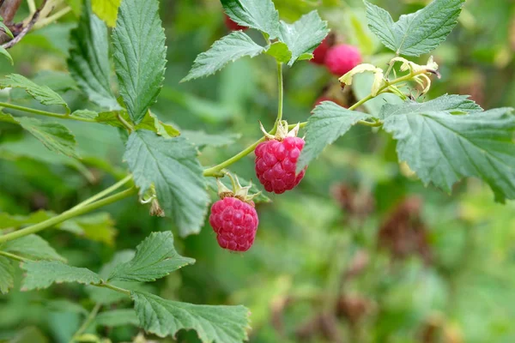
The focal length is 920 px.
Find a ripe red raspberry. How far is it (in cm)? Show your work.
Pixel: (279, 164)
Endpoints: (274, 192), (284, 138)
Apparent size = √((284 − 274)² + (192 − 138)²) = 55 px
Actual size ≈ 2.0 cm
Depth = focal length × actual size ÷ apparent size = 920 × 2.0 ÷ 55 = 33.5 cm
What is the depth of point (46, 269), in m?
0.326
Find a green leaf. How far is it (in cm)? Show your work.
Pixel: (170, 177)
Endpoints: (138, 130), (202, 224)
Apparent size = √((202 − 138)² + (224 − 130)²) = 114 px
Actual size ≈ 3.7 cm
Depth = focal length × actual size ÷ apparent size = 920 × 3.7 ÷ 114 = 29.9 cm
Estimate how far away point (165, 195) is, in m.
0.298
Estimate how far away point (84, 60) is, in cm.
31.5
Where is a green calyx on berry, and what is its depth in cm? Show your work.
Pixel: (236, 189)
Endpoints: (216, 183), (255, 196)
Apparent size = √((255 − 216)² + (196 − 183)²) = 41 px
Actual size ≈ 1.6 cm
Depth = focal length × actual size ÷ apparent size = 920 × 1.6 ÷ 41 = 35.9 cm
